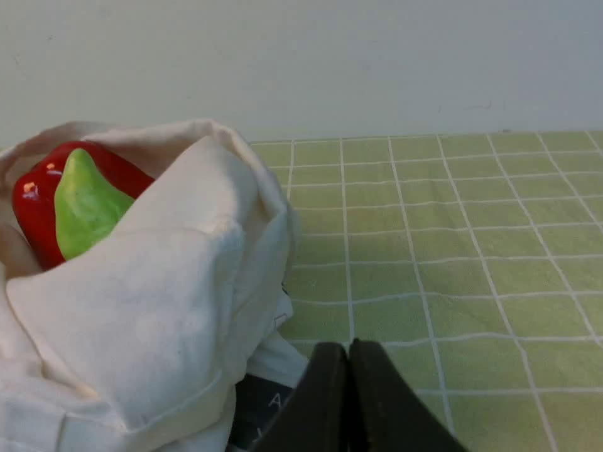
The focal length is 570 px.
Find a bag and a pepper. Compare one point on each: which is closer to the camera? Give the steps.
Bag: pixel (135, 301), depth ~ 20.3 cm
Pepper: pixel (35, 206), depth ~ 30.9 cm
Compare the depths: 20.3 < 30.9
Answer: bag
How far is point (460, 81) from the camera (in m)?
0.550
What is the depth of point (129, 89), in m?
0.557
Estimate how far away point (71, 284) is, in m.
0.211
